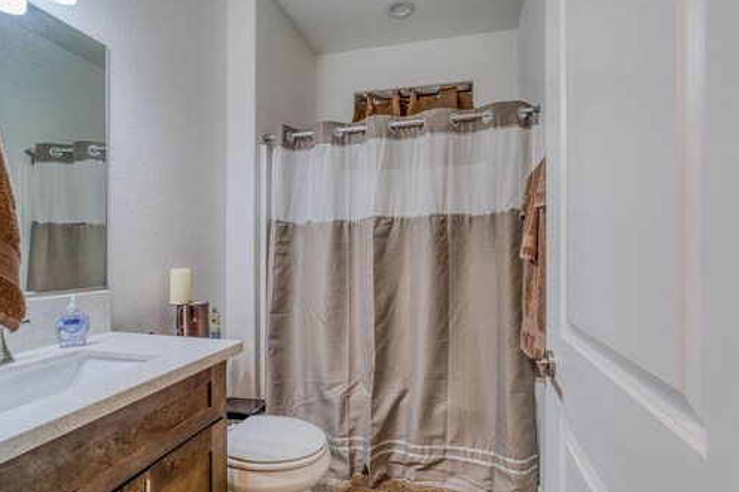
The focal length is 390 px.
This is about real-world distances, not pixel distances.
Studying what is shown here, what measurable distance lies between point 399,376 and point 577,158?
151 cm

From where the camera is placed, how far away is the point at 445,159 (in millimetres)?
1895

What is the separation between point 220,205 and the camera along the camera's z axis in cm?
201

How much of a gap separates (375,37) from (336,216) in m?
1.31

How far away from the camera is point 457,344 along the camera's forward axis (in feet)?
6.16

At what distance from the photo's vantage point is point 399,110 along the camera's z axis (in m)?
2.63

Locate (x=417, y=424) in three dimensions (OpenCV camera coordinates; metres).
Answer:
(0.23, 0.87, 1.88)

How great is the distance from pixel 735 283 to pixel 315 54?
2853mm

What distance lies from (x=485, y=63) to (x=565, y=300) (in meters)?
2.16

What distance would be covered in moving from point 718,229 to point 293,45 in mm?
2566

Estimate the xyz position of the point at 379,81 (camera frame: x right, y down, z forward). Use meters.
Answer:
(0.07, -1.13, 2.65)

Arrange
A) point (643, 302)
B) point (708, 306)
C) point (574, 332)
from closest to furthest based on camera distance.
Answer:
point (708, 306) → point (643, 302) → point (574, 332)

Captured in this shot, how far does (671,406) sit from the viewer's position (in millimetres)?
414

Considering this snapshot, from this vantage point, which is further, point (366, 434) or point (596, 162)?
point (366, 434)

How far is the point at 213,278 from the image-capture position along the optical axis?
194 cm

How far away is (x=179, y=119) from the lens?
1.72 meters

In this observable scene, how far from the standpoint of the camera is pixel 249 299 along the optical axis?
6.65 feet

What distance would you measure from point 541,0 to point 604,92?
146 cm

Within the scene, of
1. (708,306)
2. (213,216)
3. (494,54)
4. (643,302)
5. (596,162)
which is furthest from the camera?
(494,54)

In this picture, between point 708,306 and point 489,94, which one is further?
point 489,94

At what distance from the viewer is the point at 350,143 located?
81.5 inches

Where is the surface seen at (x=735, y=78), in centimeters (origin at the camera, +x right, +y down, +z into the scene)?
(31, -14, 33)

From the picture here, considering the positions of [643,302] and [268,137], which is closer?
[643,302]
